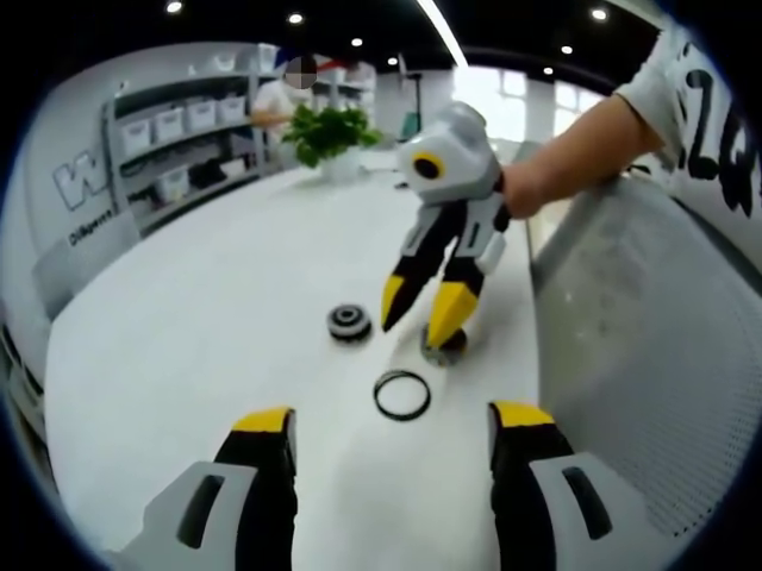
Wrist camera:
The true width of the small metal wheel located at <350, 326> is 41 mm.
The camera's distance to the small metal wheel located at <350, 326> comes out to 231 mm.
